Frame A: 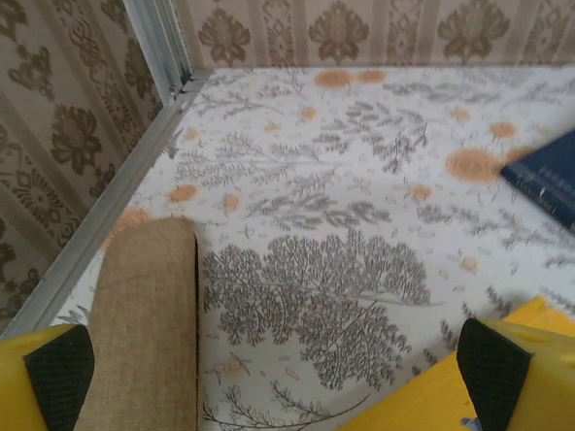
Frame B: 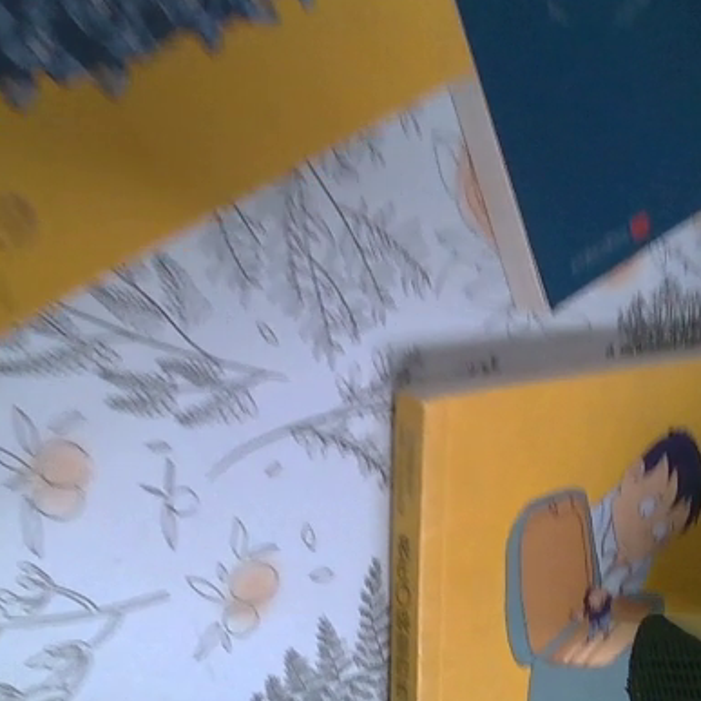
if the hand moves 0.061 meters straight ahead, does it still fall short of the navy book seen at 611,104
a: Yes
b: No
a
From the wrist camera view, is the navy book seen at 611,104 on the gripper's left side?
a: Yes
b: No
b
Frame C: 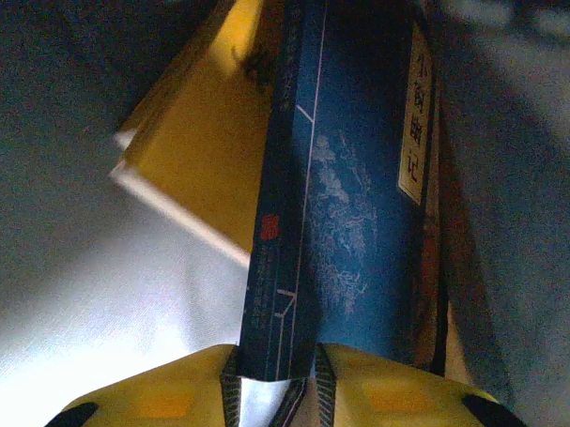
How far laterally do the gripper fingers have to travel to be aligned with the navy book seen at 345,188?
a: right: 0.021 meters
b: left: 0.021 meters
a
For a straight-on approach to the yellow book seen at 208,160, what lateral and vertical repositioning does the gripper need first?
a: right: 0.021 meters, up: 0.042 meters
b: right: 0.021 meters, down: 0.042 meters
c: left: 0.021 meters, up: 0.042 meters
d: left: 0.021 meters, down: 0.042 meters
c
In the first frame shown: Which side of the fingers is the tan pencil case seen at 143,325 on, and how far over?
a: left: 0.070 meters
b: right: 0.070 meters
a
